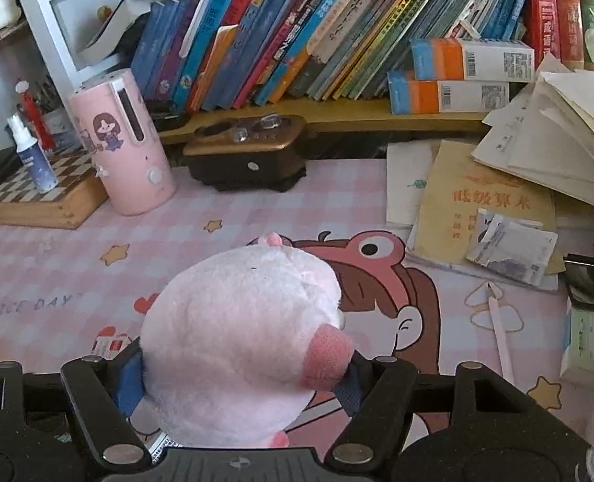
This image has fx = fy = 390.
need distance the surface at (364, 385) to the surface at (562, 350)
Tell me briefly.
Going straight from the surface at (364, 385) to the surface at (562, 350) covers 7.9 in.
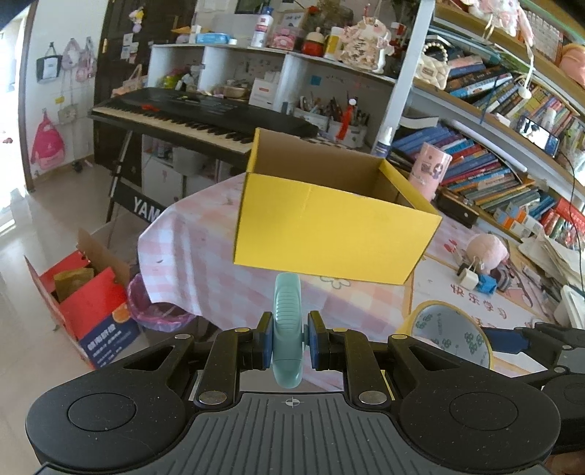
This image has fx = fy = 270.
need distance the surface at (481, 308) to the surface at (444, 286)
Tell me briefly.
Going straight from the surface at (481, 308) to the surface at (444, 286) covers 3.3 in.
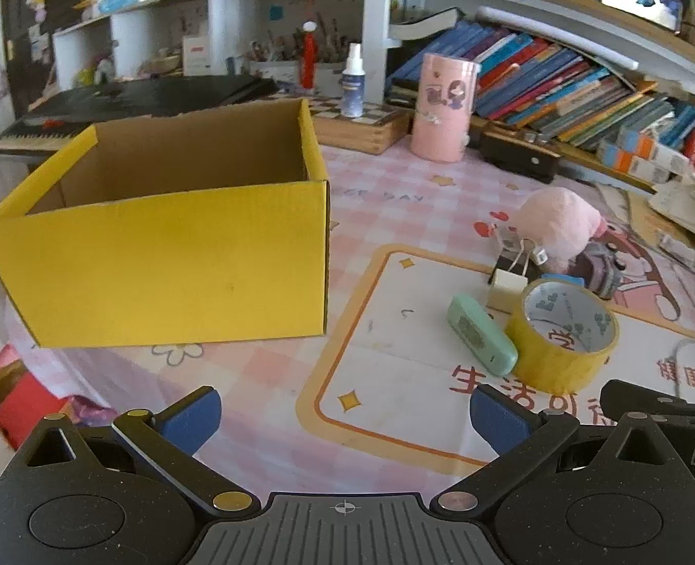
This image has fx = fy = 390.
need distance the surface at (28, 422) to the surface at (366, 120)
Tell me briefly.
Going straight from the surface at (28, 422) to the surface at (366, 120) covers 39.3 in.
